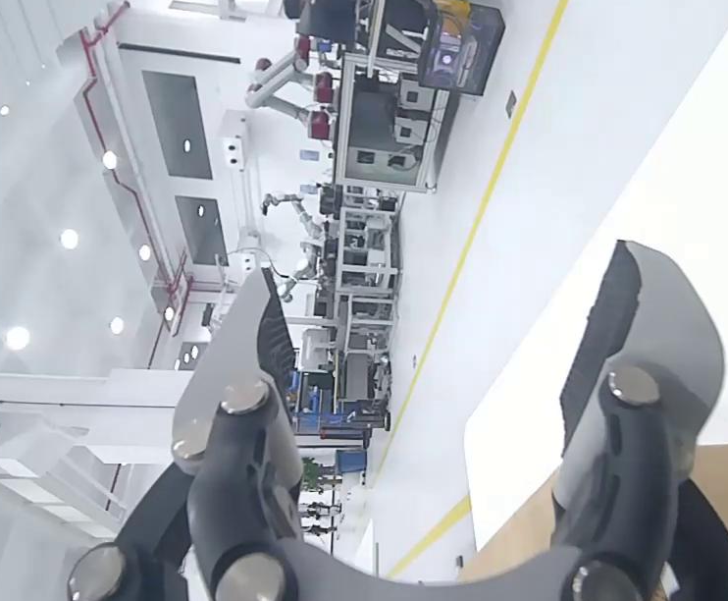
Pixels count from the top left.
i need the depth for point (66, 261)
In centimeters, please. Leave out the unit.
682

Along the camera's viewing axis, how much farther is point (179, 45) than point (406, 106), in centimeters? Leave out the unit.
359

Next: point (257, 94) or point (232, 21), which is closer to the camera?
point (257, 94)

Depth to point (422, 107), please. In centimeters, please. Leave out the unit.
363

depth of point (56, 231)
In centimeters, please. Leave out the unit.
660

